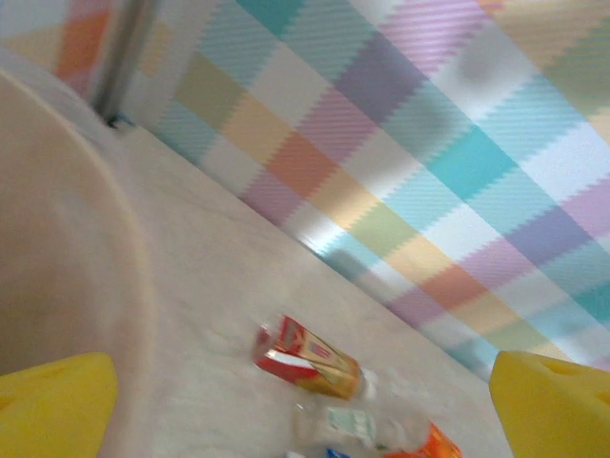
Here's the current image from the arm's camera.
point (96, 83) depth (from camera) (cm) ... 54
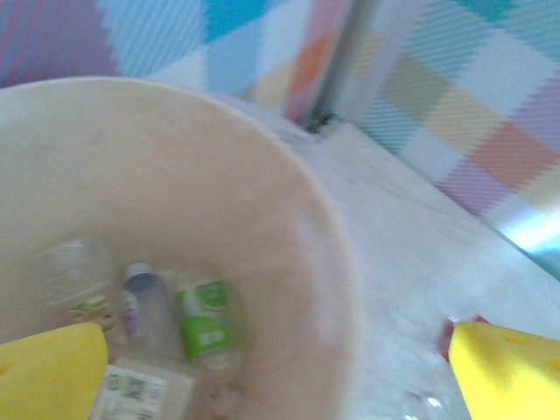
point (38, 194) depth (from camera) (cm) ... 24
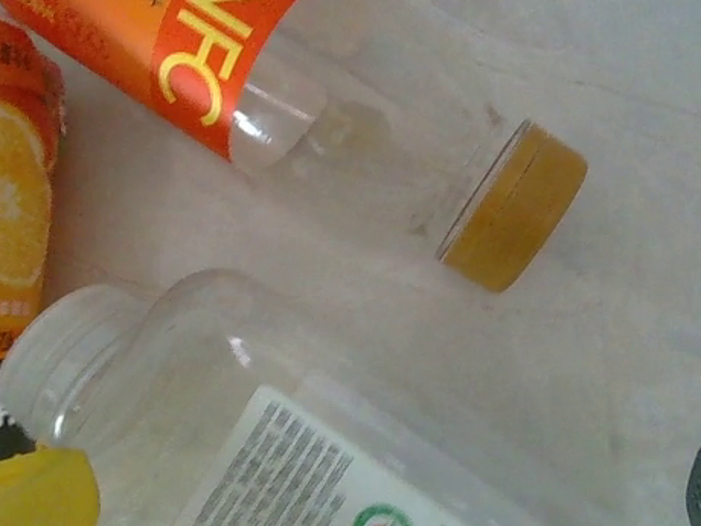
point (156, 80) depth (from camera) (cm) ... 14
